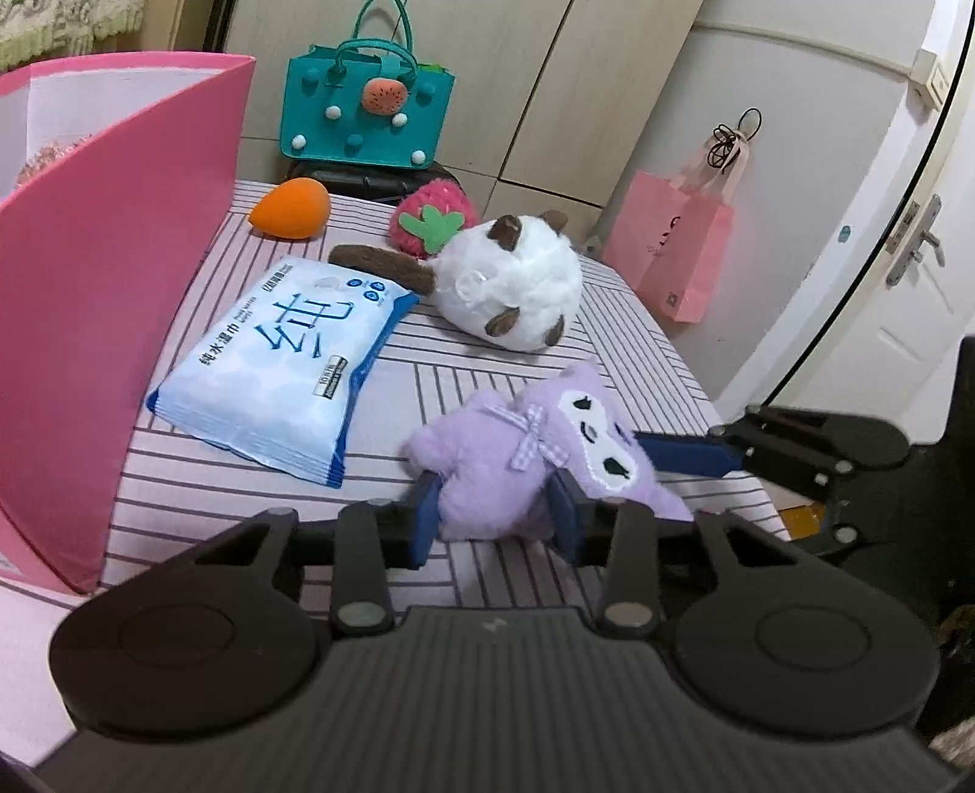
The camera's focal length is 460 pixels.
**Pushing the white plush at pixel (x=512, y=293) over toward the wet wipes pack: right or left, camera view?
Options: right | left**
left

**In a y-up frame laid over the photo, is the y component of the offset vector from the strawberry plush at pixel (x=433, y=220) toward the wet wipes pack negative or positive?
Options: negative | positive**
negative

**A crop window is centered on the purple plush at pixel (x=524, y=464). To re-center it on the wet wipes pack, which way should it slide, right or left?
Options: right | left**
left

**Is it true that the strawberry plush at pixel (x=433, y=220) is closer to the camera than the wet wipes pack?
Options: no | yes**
no

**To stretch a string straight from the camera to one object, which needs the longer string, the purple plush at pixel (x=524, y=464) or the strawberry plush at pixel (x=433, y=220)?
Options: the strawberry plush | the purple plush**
the strawberry plush

